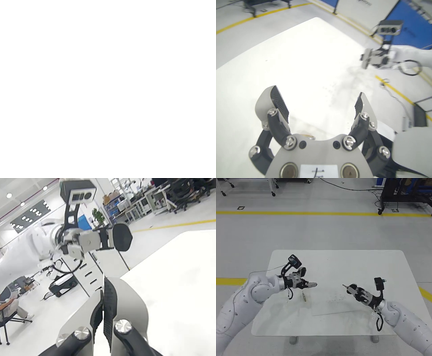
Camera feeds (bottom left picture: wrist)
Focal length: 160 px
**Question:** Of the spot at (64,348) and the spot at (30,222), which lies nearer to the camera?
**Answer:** the spot at (64,348)

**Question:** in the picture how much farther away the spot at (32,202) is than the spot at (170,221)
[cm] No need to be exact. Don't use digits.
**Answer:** one hundred ninety-five centimetres

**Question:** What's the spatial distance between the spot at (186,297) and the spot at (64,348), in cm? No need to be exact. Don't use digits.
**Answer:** thirty-three centimetres

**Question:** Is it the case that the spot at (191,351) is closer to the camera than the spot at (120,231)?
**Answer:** yes

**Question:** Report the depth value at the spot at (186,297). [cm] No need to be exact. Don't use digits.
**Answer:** thirty-five centimetres

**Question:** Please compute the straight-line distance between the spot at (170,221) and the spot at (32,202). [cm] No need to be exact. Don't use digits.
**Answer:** four hundred ninety-five centimetres

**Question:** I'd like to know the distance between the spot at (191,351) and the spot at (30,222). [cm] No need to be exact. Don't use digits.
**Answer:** seven hundred one centimetres

